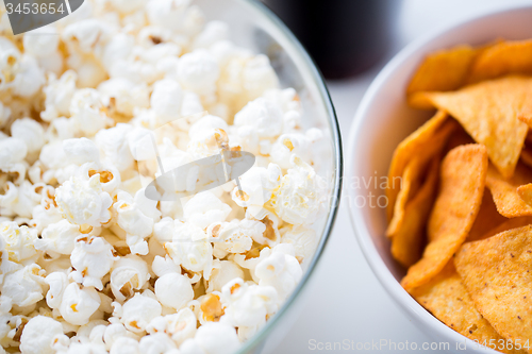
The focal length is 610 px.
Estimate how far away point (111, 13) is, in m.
0.25
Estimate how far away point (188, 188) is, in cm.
20.8
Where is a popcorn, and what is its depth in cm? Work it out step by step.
Position in the image: (299, 194)
Edge pixels: (294, 223), (303, 162)
Size in the image = √((303 - 294)² + (223 - 162)²) = 62 px
Actual size ≈ 2.1 cm
Depth = focal length × actual size / size in the image = 610 × 2.1 / 62 = 20.7 cm
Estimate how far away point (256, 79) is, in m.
0.24
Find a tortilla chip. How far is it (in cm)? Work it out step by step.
Position in the image: (451, 211)
Edge pixels: (420, 285), (478, 145)
Size in the image = √((478 - 420)² + (285 - 145)²) = 152 px
Actual size ≈ 5.7 cm
Depth = focal length × actual size / size in the image = 610 × 5.7 / 152 = 22.9 cm
